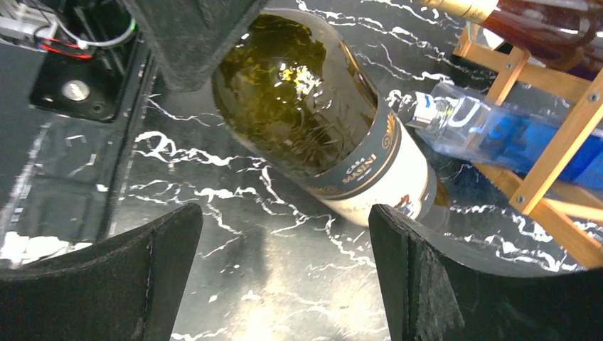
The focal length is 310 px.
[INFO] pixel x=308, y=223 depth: 32.2 centimeters
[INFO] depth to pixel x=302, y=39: 13.4 centimeters
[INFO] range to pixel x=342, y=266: 32.2 centimeters
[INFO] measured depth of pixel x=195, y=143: 30.9 centimeters
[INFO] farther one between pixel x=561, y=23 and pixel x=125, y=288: Pixel x=561, y=23
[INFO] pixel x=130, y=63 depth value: 30.8 centimeters
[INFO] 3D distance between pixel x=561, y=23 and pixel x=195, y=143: 35.1 centimeters
